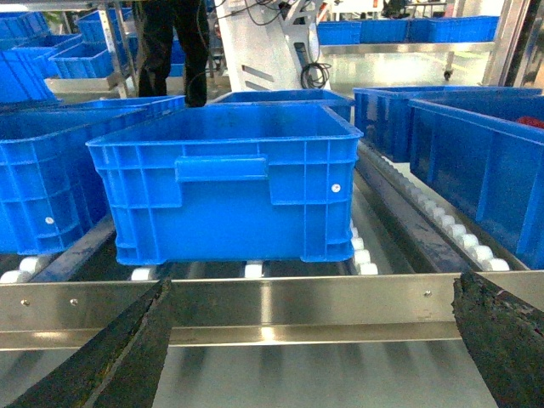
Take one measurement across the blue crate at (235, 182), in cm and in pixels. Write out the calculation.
Real size ≈ 29.5 cm
Endpoints: (105, 185), (352, 181)
Apparent size = √((352 - 105)² + (185 - 181)²) = 247 px
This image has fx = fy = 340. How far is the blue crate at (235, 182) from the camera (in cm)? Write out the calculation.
Depth = focal length · real size / apparent size = 340 · 29.5 / 247 = 40.6 cm
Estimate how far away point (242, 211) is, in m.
0.414
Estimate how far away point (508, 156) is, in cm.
45.4
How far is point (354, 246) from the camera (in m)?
0.496
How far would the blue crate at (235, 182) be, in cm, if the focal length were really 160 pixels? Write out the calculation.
Depth = focal length · real size / apparent size = 160 · 29.5 / 247 = 19.1 cm
